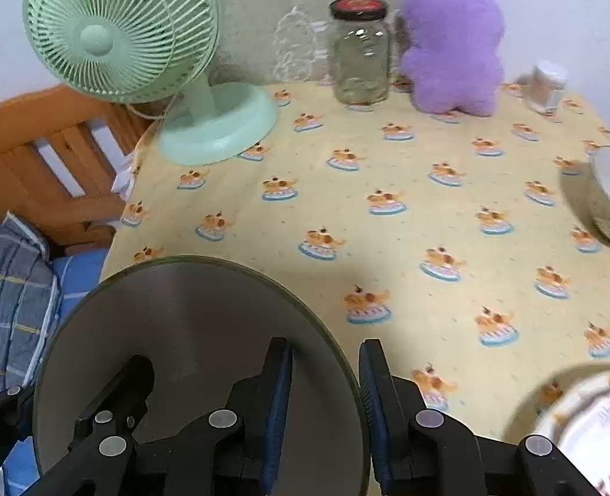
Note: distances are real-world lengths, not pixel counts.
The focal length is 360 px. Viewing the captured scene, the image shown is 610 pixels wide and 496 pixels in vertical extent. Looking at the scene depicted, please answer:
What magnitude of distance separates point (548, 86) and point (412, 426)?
52.7 cm

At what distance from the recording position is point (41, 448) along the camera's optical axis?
0.095 m

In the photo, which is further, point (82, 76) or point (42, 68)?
point (42, 68)

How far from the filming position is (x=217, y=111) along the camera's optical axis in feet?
1.487

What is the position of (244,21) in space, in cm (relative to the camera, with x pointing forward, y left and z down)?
(43.8, 9.0, -32.4)

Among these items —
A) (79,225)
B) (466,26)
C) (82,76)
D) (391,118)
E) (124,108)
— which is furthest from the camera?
(79,225)

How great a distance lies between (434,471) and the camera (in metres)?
0.060

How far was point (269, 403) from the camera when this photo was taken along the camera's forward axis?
0.267ft

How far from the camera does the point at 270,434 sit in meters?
0.072

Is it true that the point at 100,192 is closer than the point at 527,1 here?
No

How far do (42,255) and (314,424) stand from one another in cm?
92.2

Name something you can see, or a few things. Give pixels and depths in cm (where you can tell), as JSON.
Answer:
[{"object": "glass jar", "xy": [361, 51]}, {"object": "purple plush toy", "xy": [452, 40], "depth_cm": 35.7}, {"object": "small white pot", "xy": [548, 84], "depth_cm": 38.5}, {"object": "green fan", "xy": [121, 28], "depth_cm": 23.5}]

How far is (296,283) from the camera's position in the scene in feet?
1.050

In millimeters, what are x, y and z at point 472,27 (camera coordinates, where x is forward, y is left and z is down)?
(342, -198, -270)

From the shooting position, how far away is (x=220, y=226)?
0.367 meters

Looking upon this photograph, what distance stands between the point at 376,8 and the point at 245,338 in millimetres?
402

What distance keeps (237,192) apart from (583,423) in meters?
0.391

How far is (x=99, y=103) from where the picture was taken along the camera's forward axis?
0.492 m
